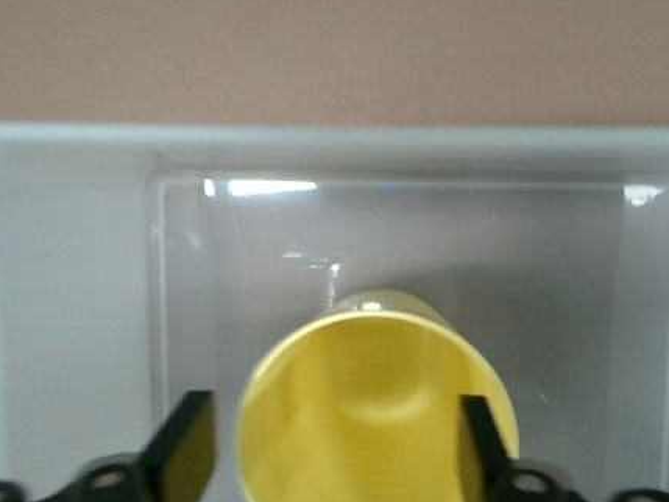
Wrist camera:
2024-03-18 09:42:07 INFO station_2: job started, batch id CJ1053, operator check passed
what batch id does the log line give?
CJ1053
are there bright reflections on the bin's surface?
yes, there are a few bright reflections on it.
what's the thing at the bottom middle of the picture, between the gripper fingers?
a yellow cup
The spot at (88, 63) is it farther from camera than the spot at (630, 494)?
Yes.
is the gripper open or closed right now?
it's open
